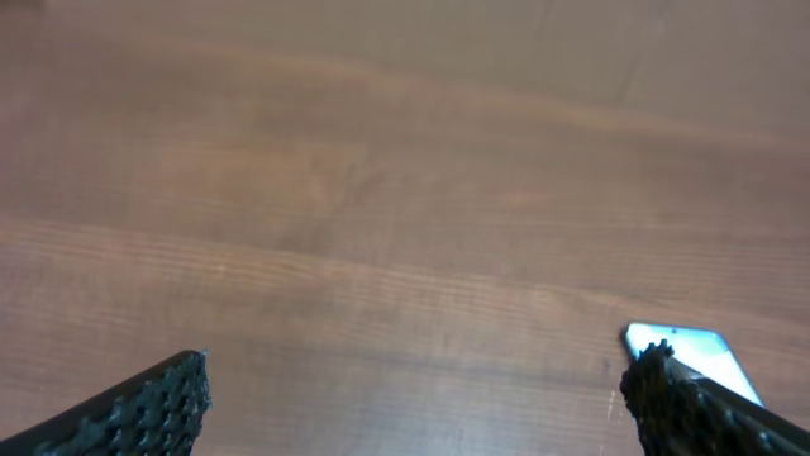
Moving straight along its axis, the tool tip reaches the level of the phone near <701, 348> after 153 mm.
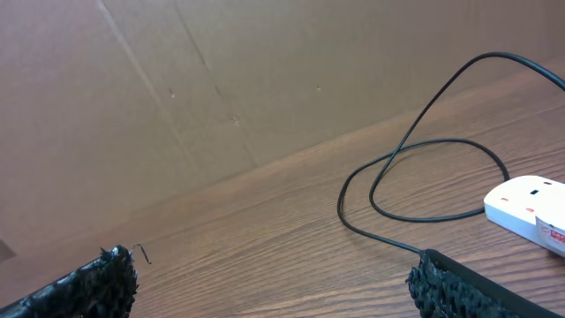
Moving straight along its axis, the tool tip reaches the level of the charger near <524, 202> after 153 mm.
